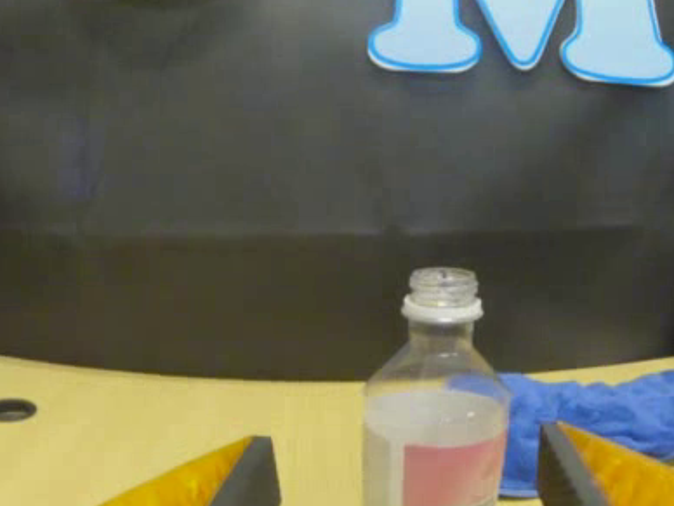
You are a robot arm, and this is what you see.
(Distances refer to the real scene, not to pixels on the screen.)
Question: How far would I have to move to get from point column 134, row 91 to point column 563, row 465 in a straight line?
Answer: ~59.7 centimeters

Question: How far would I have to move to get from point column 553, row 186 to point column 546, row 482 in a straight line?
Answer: ~53.3 centimeters

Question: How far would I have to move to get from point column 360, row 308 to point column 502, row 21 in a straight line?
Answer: ~41.1 centimeters

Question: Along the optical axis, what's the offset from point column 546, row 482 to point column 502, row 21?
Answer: ~43.4 centimeters

